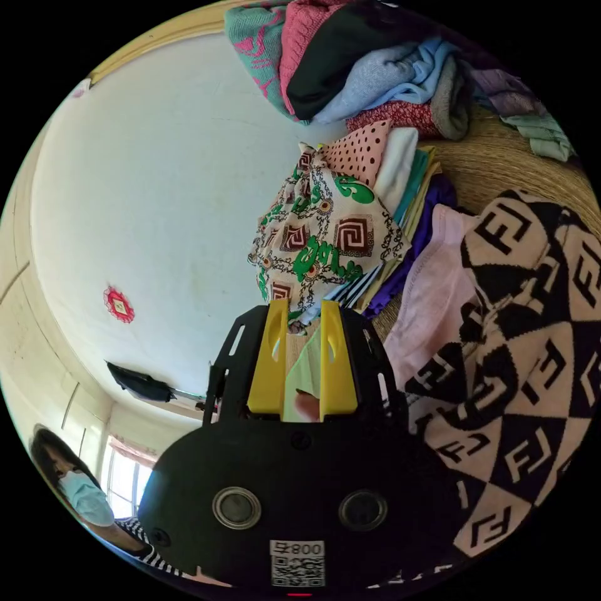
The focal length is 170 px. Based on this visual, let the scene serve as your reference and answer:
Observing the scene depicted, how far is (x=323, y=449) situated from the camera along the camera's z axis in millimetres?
42

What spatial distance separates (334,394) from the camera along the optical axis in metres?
0.06

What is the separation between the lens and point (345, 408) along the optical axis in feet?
0.19

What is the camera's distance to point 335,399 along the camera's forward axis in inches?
2.46

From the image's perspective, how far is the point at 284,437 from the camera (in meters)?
0.04

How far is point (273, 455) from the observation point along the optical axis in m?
0.04
